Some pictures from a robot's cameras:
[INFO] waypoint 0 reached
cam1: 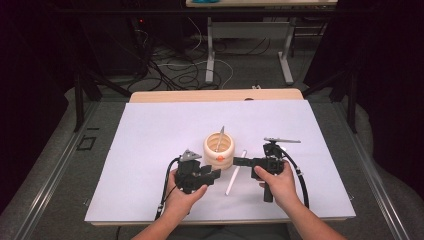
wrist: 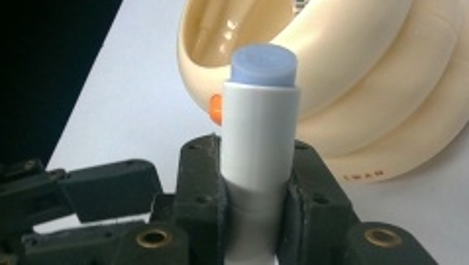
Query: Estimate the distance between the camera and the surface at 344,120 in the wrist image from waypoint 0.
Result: Approximately 15.0 centimeters
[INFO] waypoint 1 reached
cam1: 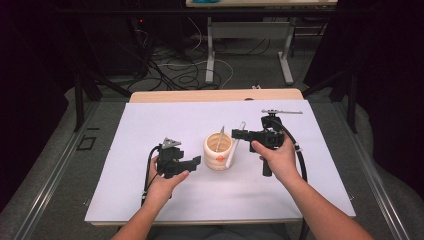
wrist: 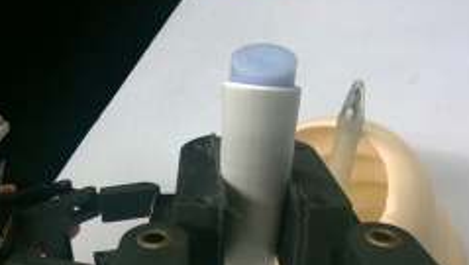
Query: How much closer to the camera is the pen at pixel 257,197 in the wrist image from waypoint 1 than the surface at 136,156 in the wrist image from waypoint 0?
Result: 27.8 centimeters
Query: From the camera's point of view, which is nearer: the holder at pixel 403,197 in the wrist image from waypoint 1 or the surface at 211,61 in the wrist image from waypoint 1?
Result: The holder at pixel 403,197 in the wrist image from waypoint 1
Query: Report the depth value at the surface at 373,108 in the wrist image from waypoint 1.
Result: Approximately 33.1 centimeters
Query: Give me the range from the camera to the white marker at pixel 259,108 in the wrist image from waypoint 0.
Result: Approximately 8.2 centimeters
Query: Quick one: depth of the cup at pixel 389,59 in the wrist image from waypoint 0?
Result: Approximately 14.2 centimeters
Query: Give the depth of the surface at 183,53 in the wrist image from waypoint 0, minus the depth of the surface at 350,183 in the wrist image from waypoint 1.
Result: -5.9 centimeters
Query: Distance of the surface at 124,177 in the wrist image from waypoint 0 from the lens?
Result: Approximately 17.1 centimeters
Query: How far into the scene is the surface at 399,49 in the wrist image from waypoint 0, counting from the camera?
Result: Approximately 14.2 centimeters
